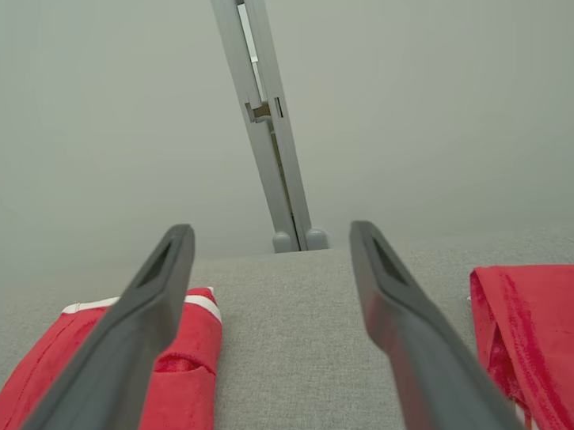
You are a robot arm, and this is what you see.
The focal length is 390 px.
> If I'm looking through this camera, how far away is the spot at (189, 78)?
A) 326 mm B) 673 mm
B) 673 mm
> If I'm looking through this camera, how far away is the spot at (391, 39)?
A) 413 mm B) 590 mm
B) 590 mm
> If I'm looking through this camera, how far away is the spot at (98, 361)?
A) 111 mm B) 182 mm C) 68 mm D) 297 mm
C) 68 mm
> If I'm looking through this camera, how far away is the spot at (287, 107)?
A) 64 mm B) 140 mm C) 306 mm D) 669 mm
D) 669 mm
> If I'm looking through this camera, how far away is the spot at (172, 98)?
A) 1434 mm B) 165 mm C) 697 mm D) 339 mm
C) 697 mm
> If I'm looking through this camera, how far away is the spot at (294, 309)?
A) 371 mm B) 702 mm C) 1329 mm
A) 371 mm
